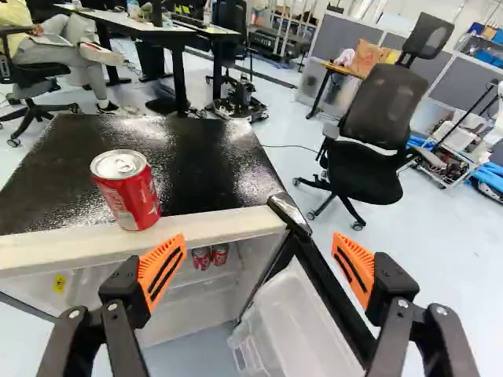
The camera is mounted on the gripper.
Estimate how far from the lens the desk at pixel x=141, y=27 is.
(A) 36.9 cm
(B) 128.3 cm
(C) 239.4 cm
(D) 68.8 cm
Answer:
B
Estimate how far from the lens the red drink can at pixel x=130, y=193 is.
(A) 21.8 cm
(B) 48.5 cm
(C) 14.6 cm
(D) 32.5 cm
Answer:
A
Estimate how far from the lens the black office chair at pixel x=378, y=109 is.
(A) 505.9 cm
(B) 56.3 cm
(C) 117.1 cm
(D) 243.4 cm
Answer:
C
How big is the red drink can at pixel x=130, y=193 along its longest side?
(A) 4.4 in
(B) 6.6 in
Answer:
A
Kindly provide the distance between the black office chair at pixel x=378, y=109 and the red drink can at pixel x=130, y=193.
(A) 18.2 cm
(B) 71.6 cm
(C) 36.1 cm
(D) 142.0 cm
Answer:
D
